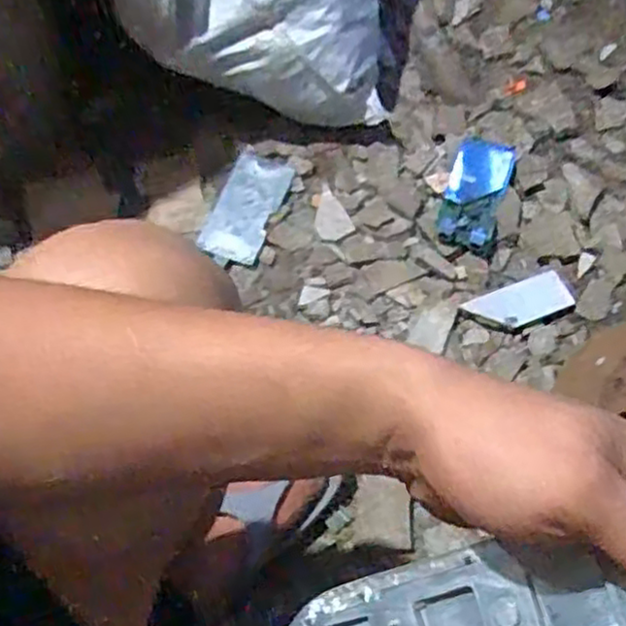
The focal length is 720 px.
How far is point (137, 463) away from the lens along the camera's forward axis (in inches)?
10.30

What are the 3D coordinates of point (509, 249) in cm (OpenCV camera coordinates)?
(23.7, -7.4, 86.7)

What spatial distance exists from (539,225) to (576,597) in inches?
27.45

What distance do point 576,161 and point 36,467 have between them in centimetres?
82.4

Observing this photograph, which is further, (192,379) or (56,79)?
(56,79)

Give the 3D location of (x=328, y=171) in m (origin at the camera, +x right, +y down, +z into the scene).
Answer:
(0.024, -0.171, 0.950)

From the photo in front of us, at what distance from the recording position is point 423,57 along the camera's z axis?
101.3 cm

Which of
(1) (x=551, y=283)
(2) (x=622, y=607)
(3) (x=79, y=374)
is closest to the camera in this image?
(2) (x=622, y=607)

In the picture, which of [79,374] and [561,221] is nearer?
[79,374]

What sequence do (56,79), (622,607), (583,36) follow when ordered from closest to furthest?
(622,607) < (56,79) < (583,36)

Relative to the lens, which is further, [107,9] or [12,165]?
[12,165]

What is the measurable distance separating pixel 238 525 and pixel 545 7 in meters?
0.818

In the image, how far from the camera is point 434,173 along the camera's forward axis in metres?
0.933

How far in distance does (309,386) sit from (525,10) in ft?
3.151

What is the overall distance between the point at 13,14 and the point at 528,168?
0.583 meters

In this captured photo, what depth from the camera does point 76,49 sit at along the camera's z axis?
87.4cm

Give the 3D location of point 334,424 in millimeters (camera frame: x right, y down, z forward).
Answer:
(8, 38, 242)

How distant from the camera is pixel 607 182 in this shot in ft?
2.945

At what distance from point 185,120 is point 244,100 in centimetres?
8.2

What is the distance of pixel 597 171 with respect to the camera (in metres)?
0.911

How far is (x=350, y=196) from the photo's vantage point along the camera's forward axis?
937 millimetres

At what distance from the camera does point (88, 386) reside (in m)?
0.255

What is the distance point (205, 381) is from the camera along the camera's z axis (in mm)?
248
